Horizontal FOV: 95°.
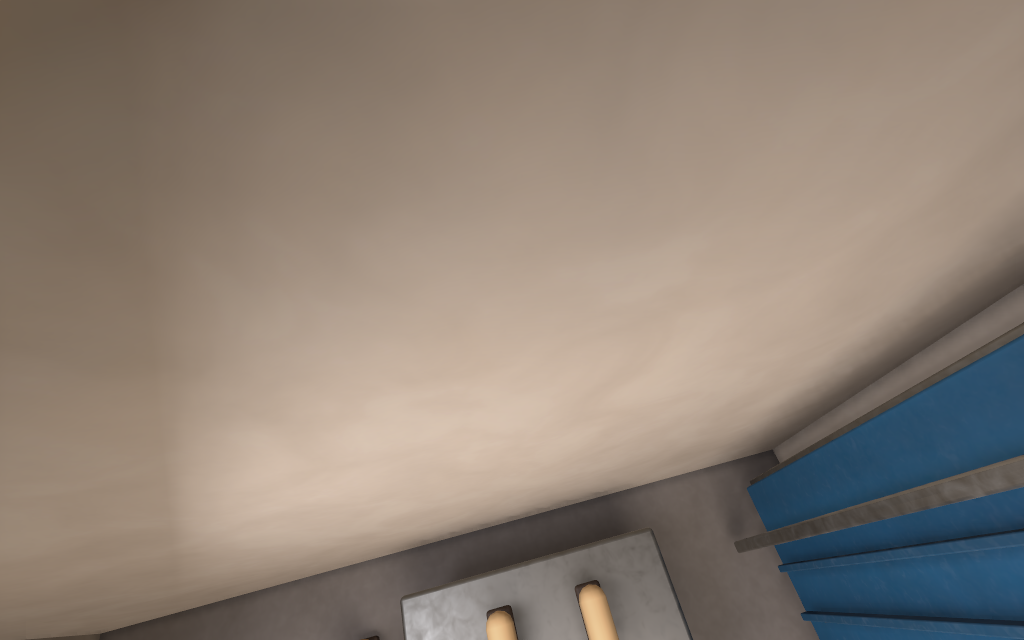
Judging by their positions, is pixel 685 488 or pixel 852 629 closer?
pixel 852 629

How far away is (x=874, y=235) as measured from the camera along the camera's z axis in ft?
2.54

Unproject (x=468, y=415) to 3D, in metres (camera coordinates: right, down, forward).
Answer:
(-0.093, 0.205, 1.013)

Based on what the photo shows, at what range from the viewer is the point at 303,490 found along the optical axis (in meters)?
1.17

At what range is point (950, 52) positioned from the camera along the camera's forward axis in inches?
19.07

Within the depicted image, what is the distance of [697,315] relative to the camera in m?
0.87

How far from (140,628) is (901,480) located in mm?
3170

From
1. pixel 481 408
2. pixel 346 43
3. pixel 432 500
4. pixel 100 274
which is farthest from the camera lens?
pixel 432 500

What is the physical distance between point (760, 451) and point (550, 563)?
1284mm

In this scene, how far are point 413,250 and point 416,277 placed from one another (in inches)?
1.97

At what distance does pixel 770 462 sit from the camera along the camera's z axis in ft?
8.00

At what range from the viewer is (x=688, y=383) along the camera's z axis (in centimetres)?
119.5

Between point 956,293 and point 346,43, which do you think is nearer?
point 346,43

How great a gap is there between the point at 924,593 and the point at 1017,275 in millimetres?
932

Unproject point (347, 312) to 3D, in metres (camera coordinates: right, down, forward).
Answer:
(-0.211, -0.010, 0.607)

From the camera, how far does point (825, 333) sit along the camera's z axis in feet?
3.69

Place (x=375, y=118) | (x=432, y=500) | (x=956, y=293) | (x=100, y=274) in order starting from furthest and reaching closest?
(x=432, y=500), (x=956, y=293), (x=100, y=274), (x=375, y=118)

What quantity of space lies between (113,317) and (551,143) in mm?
504

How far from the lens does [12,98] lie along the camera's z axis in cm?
31.9

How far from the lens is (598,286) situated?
701mm

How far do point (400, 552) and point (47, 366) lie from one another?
82.20 inches

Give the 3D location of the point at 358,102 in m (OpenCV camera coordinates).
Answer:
(-0.123, -0.174, 0.379)

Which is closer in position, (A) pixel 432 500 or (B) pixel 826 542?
(A) pixel 432 500
